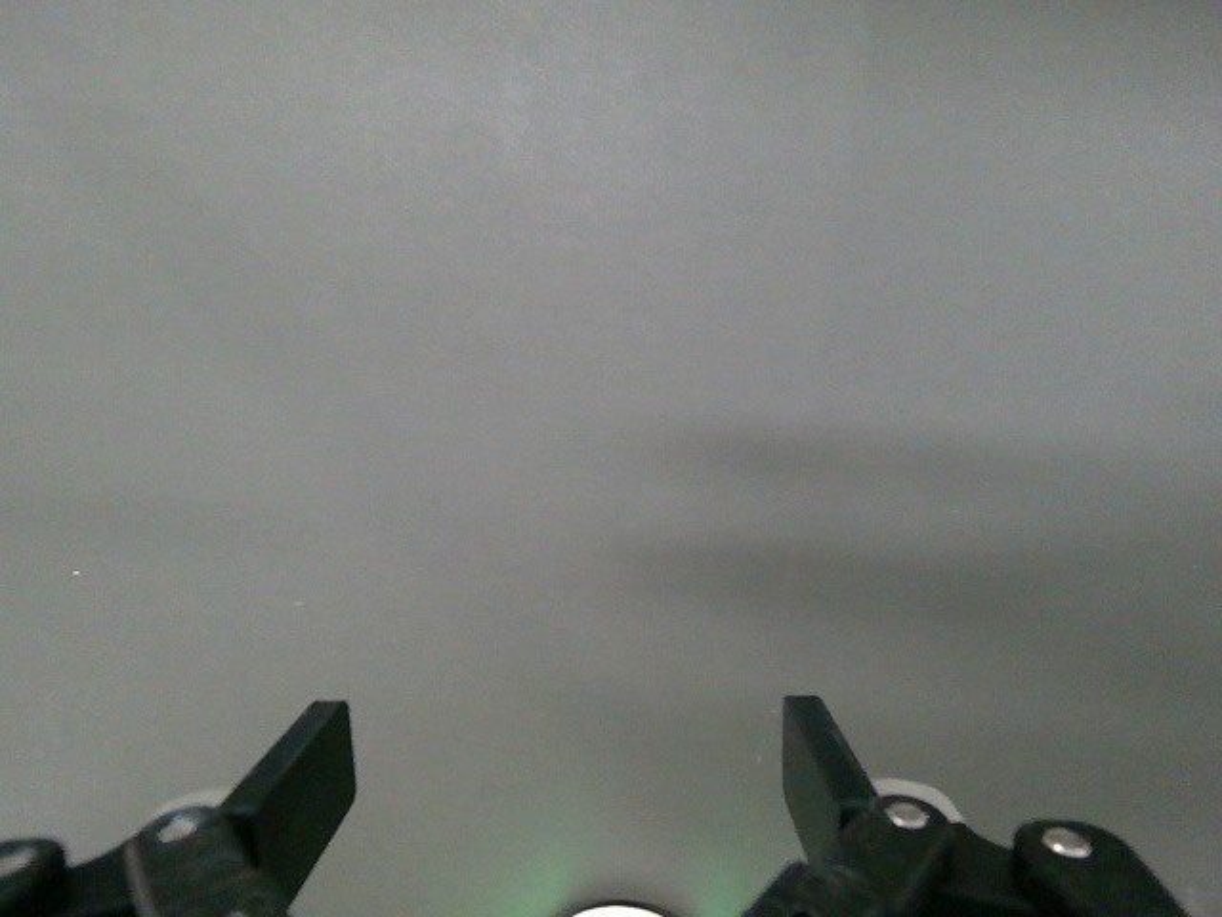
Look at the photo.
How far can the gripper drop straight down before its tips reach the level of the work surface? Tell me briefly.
The drop is 368 millimetres.

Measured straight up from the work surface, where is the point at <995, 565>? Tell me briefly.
It's 0 millimetres up.

